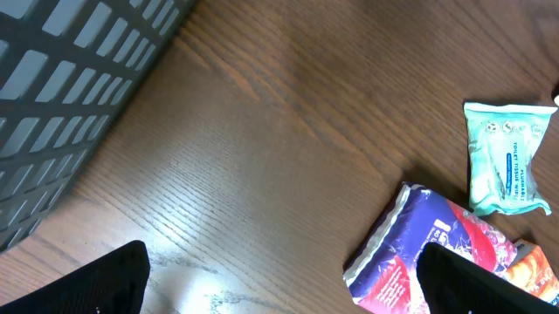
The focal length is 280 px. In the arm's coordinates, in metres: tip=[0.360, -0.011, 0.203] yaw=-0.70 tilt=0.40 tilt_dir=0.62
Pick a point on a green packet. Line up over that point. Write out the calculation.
Green packet: pixel (507, 127)
Going straight down, the gripper lands at: (260, 175)
Gap right in the image: about 0.255 m
Gap up in the image: about 0.054 m
Image right, in the arm's axes = (cos(yaw), sin(yaw)) = (cos(-0.70), sin(-0.70)) = (0.765, -0.644)
Image up, in the arm's axes = (-sin(yaw), cos(yaw)) = (0.644, 0.765)
Move = gap right * image right + gap up * image up = 0.255 * (0.765, -0.644) + 0.054 * (0.644, 0.765) = (0.230, -0.123) m
Goal = tip + move = (0.360, -0.011) + (0.230, -0.123) = (0.590, -0.134) m
Distance to move = sqrt(0.230^2 + (-0.123)^2) = 0.261 m
Already lined up (within 0.02 m)? 0.261 >= 0.02, so no
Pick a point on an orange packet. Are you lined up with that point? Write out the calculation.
Orange packet: pixel (528, 274)
Going straight down, the gripper lands at: (260, 175)
Gap right in the image: about 0.292 m
Gap up in the image: about -0.104 m
Image right, in the arm's axes = (cos(yaw), sin(yaw)) = (cos(-0.70), sin(-0.70)) = (0.765, -0.644)
Image up, in the arm's axes = (-sin(yaw), cos(yaw)) = (0.644, 0.765)
Move = gap right * image right + gap up * image up = 0.292 * (0.765, -0.644) + (-0.104) * (0.644, 0.765) = (0.156, -0.268) m
Goal = tip + move = (0.360, -0.011) + (0.156, -0.268) = (0.516, -0.279) m
Distance to move = sqrt(0.156^2 + (-0.268)^2) = 0.310 m
Lined up (within 0.02 m)? 0.310 >= 0.02, so no
